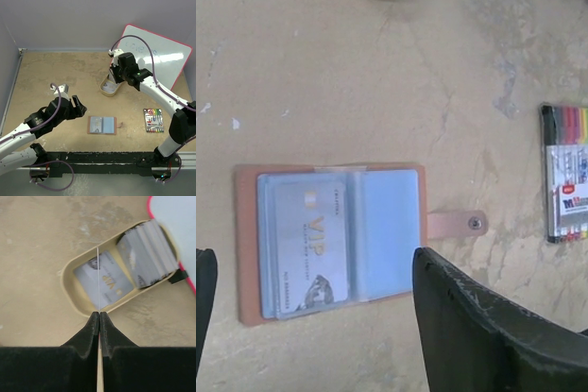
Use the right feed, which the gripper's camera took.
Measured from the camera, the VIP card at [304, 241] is 31 centimeters away.
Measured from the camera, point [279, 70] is 31 centimeters away.
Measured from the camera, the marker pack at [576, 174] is 50 centimeters away.
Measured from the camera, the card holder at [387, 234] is 35 centimeters away.
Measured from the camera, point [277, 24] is 31 centimeters away.
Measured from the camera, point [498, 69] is 45 centimeters away.
